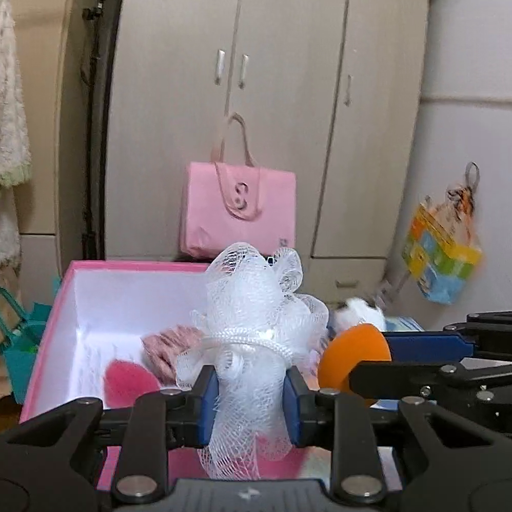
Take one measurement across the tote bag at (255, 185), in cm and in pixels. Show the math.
Real size: about 32.0 cm
Edges: (185, 185), (295, 185)
Size in pixels = 295 - 185 = 110 px
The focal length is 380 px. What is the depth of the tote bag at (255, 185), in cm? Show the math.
Distance from the camera = focal length * real size / size in pixels = 380 * 32.0 / 110 = 110.5 cm
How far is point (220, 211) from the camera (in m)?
1.049
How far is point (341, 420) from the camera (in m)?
0.089
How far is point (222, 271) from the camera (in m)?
0.174
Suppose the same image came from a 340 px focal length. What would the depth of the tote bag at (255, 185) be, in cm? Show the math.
Distance from the camera = focal length * real size / size in pixels = 340 * 32.0 / 110 = 98.9 cm
